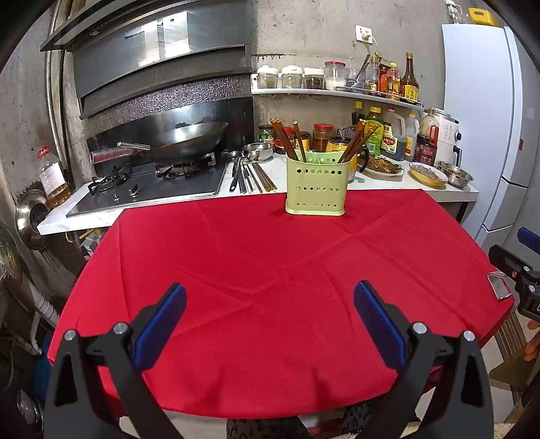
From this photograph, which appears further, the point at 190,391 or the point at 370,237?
the point at 370,237

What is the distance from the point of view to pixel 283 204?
0.51m

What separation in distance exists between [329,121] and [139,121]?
890mm

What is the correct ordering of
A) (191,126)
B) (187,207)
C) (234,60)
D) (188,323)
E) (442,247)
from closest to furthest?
(188,323), (442,247), (187,207), (234,60), (191,126)

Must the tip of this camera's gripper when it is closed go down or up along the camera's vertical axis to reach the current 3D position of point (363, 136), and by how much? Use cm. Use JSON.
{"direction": "up", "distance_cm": 20.0}

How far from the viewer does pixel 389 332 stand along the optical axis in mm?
68

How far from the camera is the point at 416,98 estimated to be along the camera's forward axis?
632 millimetres

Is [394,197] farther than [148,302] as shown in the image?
Yes

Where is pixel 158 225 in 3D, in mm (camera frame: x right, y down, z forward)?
(-274, -4, 461)

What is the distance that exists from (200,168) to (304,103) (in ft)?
1.73

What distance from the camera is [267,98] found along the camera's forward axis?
0.77 metres

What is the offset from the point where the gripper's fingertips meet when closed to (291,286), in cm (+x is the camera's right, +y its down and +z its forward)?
(3.5, 5.7, 18.7)

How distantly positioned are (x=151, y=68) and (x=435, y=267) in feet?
3.82

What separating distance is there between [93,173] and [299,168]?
1174 mm

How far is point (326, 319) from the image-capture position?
0.872ft

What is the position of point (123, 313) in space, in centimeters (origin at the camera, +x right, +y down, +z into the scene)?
(-24.6, 14.5, 26.5)

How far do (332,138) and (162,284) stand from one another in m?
0.58

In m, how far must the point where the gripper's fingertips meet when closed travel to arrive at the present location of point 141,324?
0.08

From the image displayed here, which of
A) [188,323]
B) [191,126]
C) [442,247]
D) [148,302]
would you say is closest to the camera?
[188,323]

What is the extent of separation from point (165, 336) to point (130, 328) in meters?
0.02

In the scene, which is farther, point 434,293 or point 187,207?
point 187,207

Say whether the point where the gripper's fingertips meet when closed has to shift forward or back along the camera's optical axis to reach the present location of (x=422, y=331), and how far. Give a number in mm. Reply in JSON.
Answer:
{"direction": "back", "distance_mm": 71}

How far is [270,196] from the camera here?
1.792 feet

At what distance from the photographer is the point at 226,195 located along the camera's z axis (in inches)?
22.65

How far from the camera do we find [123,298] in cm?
28.8

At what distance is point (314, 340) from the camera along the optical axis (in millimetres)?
241

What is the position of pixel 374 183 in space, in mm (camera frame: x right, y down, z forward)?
(347, -144, 613)
